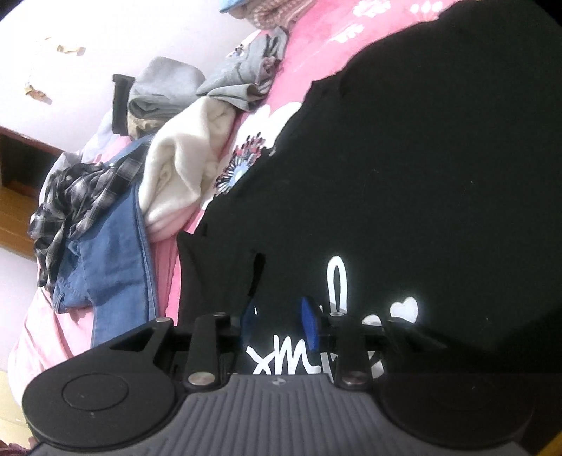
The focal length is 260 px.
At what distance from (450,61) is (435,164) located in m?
0.088

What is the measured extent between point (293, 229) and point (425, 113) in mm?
136

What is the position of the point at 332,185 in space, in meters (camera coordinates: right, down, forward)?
(0.041, -0.042, 0.193)

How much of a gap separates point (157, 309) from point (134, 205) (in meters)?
0.172

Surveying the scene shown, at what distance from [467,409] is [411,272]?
0.097 m

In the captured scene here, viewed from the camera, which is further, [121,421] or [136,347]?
[136,347]

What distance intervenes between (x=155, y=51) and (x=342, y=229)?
5.159ft

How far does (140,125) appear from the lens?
43.5 centimetres

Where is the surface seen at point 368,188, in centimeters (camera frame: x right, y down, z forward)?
(5.9, -3.5, 16.5)

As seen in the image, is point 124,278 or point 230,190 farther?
point 124,278

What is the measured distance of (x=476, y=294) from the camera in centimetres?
9.5

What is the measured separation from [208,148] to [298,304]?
28.9 cm

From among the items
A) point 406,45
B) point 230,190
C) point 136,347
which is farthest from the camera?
point 230,190

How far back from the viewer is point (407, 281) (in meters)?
0.128

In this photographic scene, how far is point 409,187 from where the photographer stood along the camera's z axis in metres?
0.140

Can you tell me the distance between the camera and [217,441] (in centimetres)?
3.7

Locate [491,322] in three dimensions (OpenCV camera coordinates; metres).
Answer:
(0.095, 0.036, 0.085)

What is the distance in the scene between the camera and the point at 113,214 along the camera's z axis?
0.382 m

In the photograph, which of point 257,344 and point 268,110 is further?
point 268,110

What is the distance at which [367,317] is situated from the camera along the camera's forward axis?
141mm

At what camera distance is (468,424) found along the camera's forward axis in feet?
0.110

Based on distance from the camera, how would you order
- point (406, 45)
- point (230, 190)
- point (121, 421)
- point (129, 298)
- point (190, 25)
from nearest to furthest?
point (121, 421), point (406, 45), point (230, 190), point (129, 298), point (190, 25)

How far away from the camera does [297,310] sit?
18.8 centimetres
